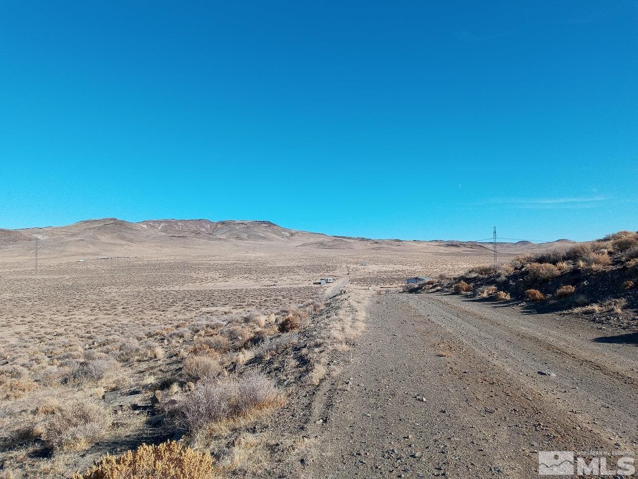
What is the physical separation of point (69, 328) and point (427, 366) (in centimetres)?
2206

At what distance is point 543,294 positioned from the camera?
55.6 feet

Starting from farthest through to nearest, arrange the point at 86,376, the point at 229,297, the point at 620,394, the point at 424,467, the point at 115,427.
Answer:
the point at 229,297 → the point at 86,376 → the point at 115,427 → the point at 620,394 → the point at 424,467

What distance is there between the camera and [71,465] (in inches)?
223

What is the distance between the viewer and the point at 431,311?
1627 cm

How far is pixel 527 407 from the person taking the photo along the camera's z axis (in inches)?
217

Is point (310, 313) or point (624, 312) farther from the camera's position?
point (310, 313)

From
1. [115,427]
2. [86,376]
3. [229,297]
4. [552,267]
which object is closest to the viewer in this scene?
[115,427]

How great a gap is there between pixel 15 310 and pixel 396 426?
34.1 meters

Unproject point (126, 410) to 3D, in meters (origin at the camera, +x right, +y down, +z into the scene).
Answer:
(-4.52, 4.02, 8.18)

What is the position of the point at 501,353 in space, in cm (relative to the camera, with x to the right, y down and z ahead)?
(460, 287, 878)

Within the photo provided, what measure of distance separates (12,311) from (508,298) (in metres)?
35.6

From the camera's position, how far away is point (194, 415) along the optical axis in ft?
19.3

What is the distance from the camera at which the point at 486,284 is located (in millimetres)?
22828

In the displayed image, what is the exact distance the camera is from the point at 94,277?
2212 inches

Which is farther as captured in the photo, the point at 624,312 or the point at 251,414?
the point at 624,312

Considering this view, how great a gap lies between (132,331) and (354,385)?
53.7 ft

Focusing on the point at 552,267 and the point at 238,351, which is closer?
the point at 238,351

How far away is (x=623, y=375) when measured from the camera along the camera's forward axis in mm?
6762

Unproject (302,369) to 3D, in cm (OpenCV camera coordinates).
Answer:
(-40, 311, 835)

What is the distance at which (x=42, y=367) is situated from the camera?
43.7 feet

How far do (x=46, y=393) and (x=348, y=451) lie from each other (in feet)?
34.6

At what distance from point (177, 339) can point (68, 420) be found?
1020cm
